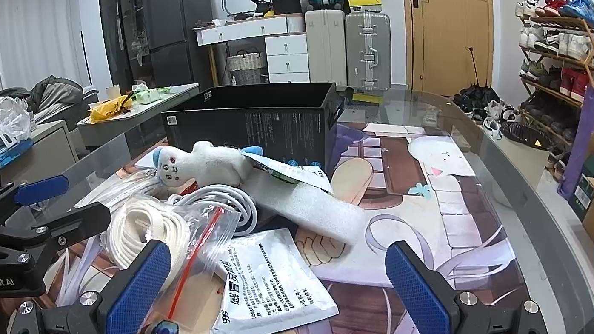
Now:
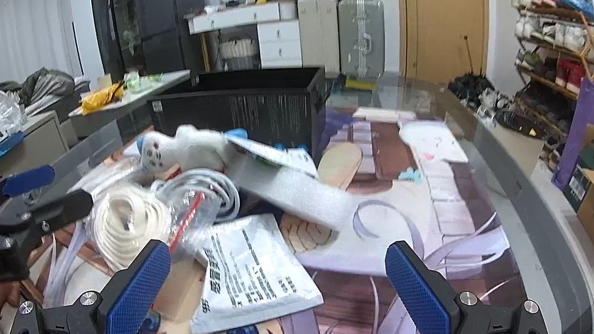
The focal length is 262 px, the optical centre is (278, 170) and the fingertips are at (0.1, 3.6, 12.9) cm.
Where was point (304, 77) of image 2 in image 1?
[316, 93]
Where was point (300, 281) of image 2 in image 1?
[316, 293]
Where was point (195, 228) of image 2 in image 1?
[214, 242]
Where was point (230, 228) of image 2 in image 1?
[247, 242]
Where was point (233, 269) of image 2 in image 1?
[251, 282]
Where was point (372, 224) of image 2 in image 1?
[384, 238]
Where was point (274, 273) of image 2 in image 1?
[292, 285]
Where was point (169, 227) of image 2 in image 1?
[188, 240]
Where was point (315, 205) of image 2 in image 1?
[330, 221]
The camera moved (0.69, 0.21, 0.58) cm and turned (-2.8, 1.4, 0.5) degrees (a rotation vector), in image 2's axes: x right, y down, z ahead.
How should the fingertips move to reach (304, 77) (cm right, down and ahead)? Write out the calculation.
Match in image 1: (316, 93)
Lens distortion: small
Corrected for the turn = (316, 93) rotated by (2.8, -1.4, -0.5) degrees = (309, 79)
Parallax in x = 309 − 304 = 5 px, too small to triangulate
Depth by eye ≈ 30.9 cm
Right of the camera ≈ 3.2 cm
Down from the camera ≈ -11.6 cm
Offset = (right, down, depth) − fingertips = (3.2, -11.6, 30.9) − (0.1, 3.6, 12.9) = (3.1, -15.2, 18.0) cm
Would the fingertips close on that exact spot? no
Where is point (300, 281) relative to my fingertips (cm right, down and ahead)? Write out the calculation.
Match in image 1: (316, 293)
Lens distortion: too large to triangulate
Depth by eye ≈ 13.4 cm
Right of the camera ≈ 1.2 cm
Down from the camera ≈ 6.1 cm
Offset = (right, down, depth) − fingertips = (1.2, 6.1, 13.4) − (0.1, 3.6, 12.9) = (1.1, 2.5, 0.5) cm
Would the fingertips close on that exact spot? no
